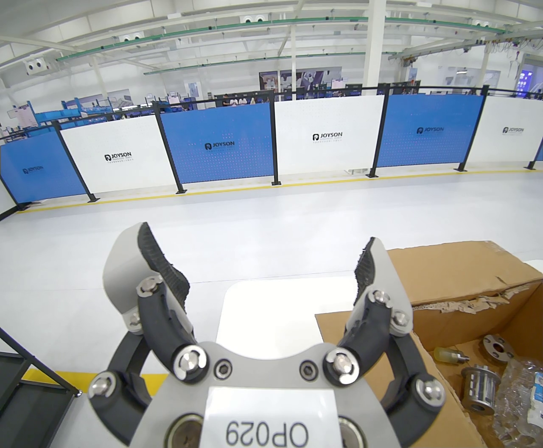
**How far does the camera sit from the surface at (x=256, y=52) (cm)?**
790.5 cm

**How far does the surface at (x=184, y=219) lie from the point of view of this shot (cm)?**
225.5 cm

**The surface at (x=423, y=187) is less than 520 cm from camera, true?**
Yes

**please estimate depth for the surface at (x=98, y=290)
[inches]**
58.2 in

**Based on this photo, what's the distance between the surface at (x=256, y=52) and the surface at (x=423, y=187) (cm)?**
880.5 cm

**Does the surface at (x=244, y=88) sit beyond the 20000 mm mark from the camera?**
No

